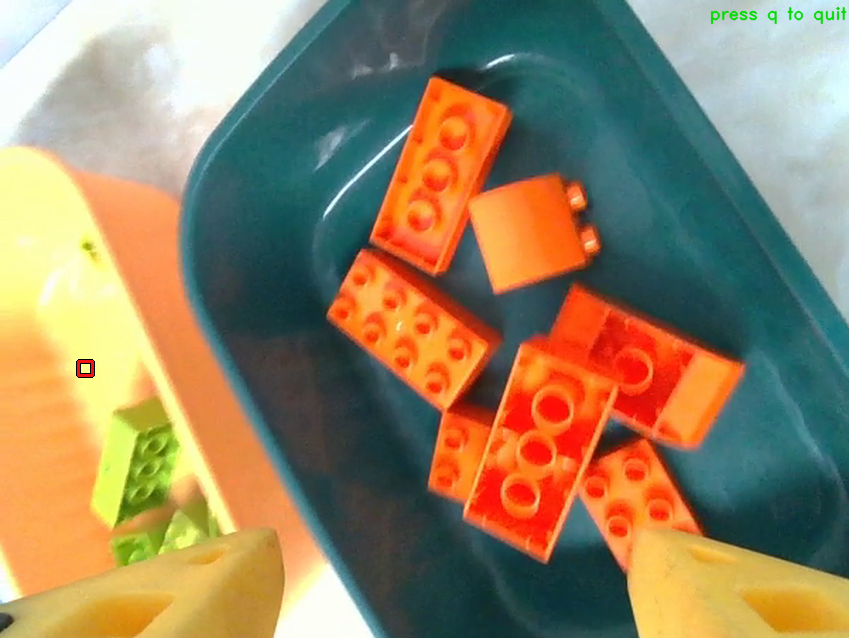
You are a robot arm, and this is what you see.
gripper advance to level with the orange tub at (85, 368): 22 cm
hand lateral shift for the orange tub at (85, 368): left by 21 cm
